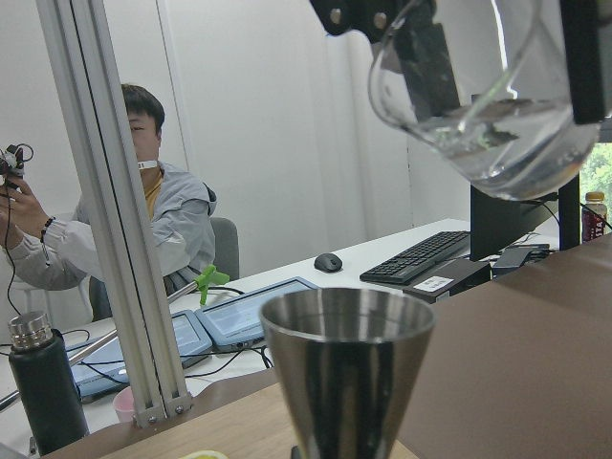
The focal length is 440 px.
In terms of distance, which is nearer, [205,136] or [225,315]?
[225,315]

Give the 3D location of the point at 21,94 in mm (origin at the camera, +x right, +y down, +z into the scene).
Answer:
(-1313, -635, 2039)

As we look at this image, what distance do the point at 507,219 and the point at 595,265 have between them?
17.9cm

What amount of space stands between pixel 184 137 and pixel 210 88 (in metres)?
0.31

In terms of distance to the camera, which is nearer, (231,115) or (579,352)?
(579,352)

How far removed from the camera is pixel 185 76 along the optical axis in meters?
2.36

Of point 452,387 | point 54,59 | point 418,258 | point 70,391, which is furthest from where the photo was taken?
point 418,258

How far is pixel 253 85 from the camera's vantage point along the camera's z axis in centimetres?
255.2

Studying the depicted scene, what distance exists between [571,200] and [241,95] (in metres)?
1.96

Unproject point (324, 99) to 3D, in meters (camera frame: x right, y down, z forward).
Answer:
(0.108, -0.788, 2.652)

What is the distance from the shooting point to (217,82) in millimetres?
2445

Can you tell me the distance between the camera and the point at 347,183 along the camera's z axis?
2578 millimetres

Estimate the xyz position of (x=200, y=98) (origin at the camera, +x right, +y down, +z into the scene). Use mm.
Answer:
(-576, -727, 2413)

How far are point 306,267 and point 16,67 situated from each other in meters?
1.71

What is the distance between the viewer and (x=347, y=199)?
2.60 metres

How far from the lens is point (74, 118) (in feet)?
1.51

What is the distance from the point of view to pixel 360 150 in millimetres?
2551

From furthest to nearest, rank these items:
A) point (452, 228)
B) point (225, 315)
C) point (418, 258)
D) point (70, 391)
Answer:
point (452, 228), point (418, 258), point (225, 315), point (70, 391)

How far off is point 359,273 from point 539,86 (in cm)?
106.2

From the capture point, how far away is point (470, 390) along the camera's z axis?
0.54 m

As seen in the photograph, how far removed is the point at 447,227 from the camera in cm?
159.3

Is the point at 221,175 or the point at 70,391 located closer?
the point at 70,391

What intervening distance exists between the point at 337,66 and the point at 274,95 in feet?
1.36
